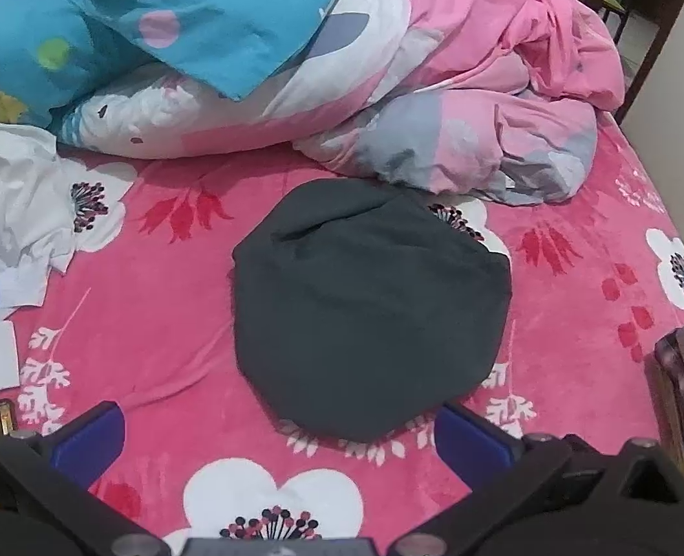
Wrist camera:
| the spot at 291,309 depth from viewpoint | 571 mm |
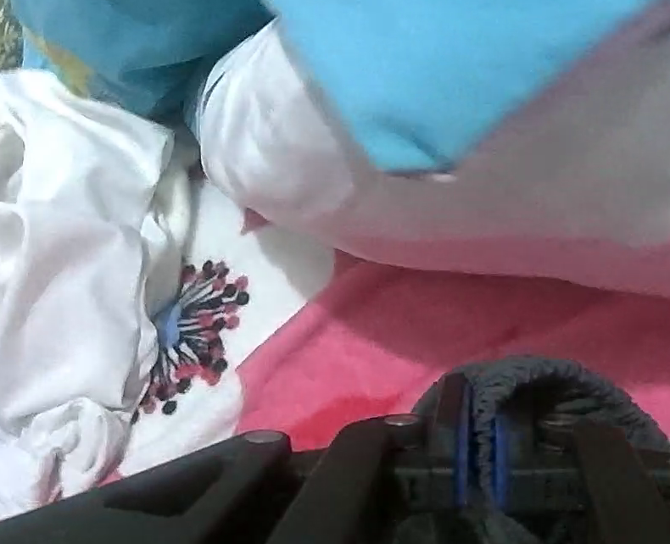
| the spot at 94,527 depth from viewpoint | 66 mm |
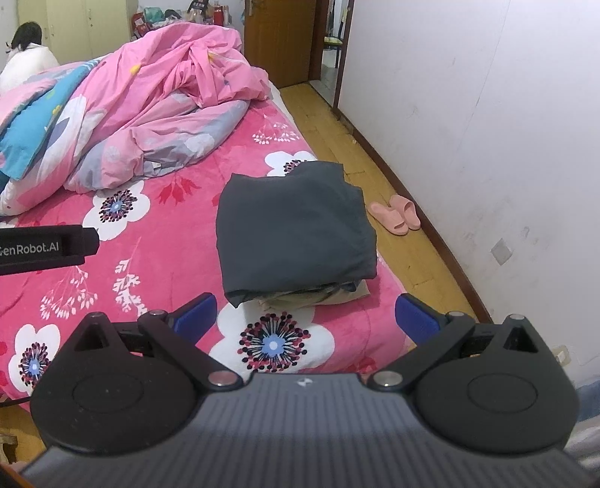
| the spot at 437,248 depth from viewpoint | 1298 mm |
